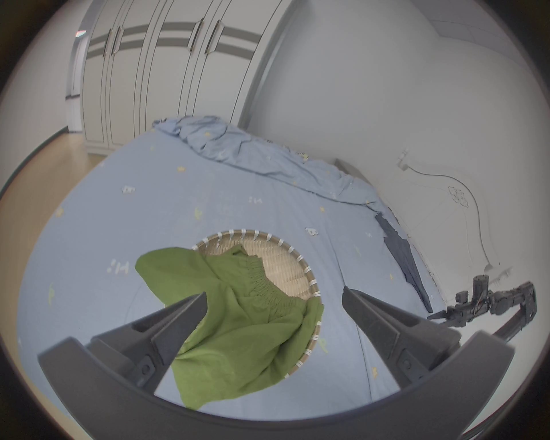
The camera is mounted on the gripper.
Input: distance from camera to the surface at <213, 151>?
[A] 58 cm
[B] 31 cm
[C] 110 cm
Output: [A]
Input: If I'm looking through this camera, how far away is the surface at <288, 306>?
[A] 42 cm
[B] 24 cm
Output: [B]
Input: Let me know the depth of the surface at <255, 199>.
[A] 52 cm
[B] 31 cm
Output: [A]
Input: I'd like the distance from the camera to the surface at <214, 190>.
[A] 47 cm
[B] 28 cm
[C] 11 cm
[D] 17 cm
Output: [A]
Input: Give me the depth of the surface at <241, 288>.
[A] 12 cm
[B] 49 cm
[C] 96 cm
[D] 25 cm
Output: [D]
